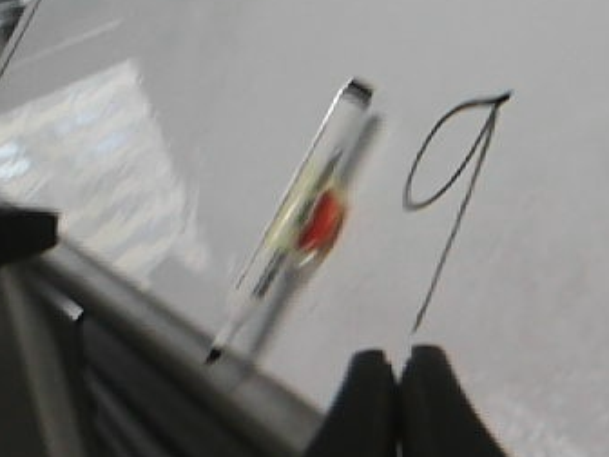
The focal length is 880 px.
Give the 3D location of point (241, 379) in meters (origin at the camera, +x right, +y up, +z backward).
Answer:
(-0.029, -0.071, -0.428)

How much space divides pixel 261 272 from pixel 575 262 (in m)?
0.163

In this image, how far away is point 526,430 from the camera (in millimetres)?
301

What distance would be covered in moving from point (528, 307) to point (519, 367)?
0.022 metres

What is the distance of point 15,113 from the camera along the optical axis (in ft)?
2.609

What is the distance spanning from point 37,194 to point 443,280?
430 millimetres

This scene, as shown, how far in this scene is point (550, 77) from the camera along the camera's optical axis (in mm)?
345

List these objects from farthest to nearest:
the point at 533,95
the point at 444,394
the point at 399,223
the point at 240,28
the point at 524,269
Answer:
1. the point at 240,28
2. the point at 399,223
3. the point at 533,95
4. the point at 524,269
5. the point at 444,394

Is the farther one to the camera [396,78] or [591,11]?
[396,78]

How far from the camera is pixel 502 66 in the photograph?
366 mm

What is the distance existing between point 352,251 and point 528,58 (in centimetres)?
11.6

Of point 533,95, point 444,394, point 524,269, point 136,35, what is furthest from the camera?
point 136,35

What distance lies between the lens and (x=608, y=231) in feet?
0.991

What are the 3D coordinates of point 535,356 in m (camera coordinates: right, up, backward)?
(0.081, -0.045, -0.309)

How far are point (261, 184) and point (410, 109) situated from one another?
0.106m

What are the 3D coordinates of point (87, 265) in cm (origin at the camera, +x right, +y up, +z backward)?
(-13.9, -2.3, -59.9)

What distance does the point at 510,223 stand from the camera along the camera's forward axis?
336 mm

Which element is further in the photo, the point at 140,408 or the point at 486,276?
the point at 140,408

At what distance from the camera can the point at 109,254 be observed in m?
0.581

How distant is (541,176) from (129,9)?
448 millimetres

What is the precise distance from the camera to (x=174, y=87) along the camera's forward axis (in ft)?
1.949

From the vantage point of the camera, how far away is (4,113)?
819mm
